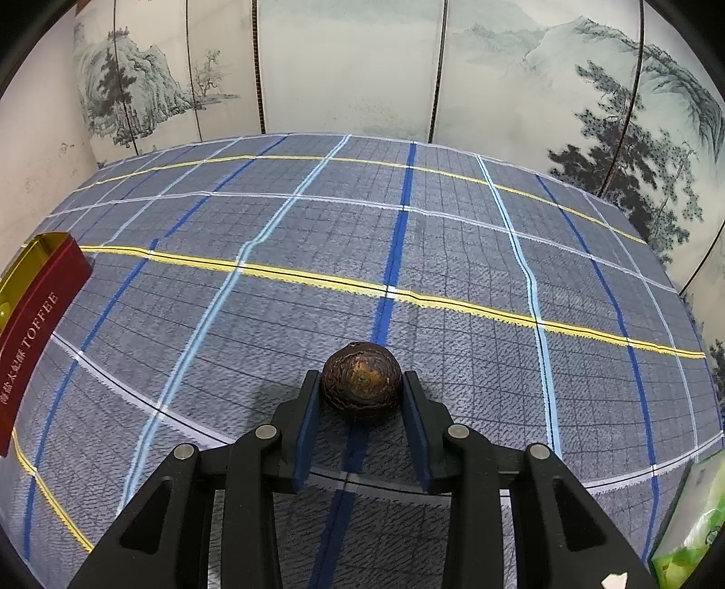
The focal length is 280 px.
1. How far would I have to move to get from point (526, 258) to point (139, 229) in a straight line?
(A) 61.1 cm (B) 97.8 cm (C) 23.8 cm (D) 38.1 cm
(D) 38.1 cm
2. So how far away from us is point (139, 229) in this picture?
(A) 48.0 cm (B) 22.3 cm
(B) 22.3 cm
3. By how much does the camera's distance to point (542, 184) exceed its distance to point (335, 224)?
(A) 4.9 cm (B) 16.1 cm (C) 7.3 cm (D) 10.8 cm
(D) 10.8 cm
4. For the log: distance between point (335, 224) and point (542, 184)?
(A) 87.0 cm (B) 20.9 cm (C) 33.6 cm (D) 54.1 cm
(C) 33.6 cm
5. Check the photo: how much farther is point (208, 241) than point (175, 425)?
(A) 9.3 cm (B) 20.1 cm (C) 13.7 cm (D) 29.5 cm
(A) 9.3 cm
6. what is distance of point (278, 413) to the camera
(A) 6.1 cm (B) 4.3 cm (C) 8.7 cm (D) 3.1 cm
(C) 8.7 cm
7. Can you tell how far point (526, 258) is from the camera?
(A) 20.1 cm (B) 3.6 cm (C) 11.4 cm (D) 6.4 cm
(A) 20.1 cm
